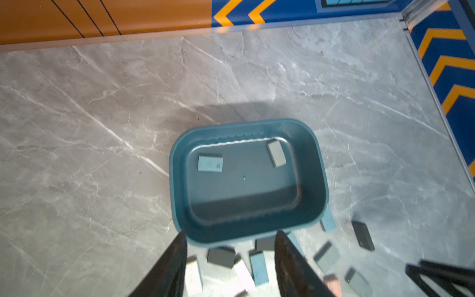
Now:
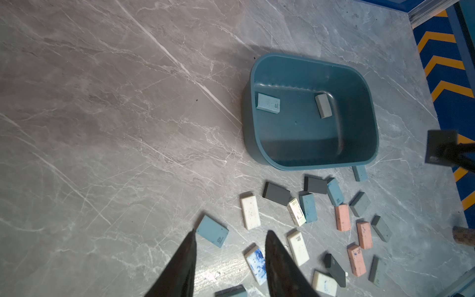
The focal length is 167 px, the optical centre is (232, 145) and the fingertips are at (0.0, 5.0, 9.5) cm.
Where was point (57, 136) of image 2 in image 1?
[25, 225]
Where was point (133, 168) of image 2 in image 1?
[84, 245]
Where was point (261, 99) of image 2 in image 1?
[202, 162]
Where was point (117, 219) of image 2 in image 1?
[70, 292]
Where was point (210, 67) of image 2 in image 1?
[153, 138]
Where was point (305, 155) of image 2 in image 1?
[256, 210]
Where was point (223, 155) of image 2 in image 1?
[166, 222]
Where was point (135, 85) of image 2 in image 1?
[86, 170]
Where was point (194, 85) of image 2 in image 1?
[137, 158]
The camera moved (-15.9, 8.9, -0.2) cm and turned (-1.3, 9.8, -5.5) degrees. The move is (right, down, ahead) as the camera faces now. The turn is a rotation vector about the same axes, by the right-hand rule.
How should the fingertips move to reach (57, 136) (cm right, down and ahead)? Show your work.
In image 1: (25, 225)
Lens distortion: small
Corrected for the turn = (25, 225) rotated by (1.3, -9.8, 5.5) degrees = (-74, 216)
Shift in x = -74 − 57 = -131 px
Pixels from centre = -74 − 232 = -306 px
Depth = (focal length × move right − pixels from centre × move ahead) ÷ shift = (167 × (-15.9) − (-306) × (-0.2)) ÷ (-131) = (-2655.3 − 61.2) ÷ (-131) = -2716.5 ÷ (-131) = 20.7 cm
Right of the camera = (x − centre x) × depth ÷ focal length = (57 − 232) × 20.7 ÷ 167 = -21.7 cm
Down from the camera = (y − centre y) × depth ÷ focal length = (136 − 145) × 20.7 ÷ 167 = -1.1 cm
From the fingertips = (right, down, depth) − fingertips = (-21.7, -1.1, 20.7) − (0.0, 5.0, 9.5) = (-21.7, -6.1, 11.2) cm
Between the fingers? no
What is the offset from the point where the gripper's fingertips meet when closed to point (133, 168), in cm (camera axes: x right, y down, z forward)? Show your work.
In image 1: (84, 245)
Lens distortion: small
Corrected for the turn = (84, 245) rotated by (1.3, -9.8, 5.5) degrees = (15, 241)
Shift in x = 15 − 133 = -118 px
Pixels from centre = 15 − 232 = -217 px
Depth = (focal length × move right − pixels from centre × move ahead) ÷ shift = (167 × (-15.9) − (-217) × (-0.2)) ÷ (-118) = (-2655.3 − 43.4) ÷ (-118) = -2698.7 ÷ (-118) = 22.9 cm
Right of the camera ≈ -13.5 cm
Down from the camera ≈ 3.0 cm
From the fingertips = (right, down, depth) − fingertips = (-13.5, 3.0, 22.9) − (0.0, 5.0, 9.5) = (-13.5, -2.0, 13.4) cm
Between the fingers? no
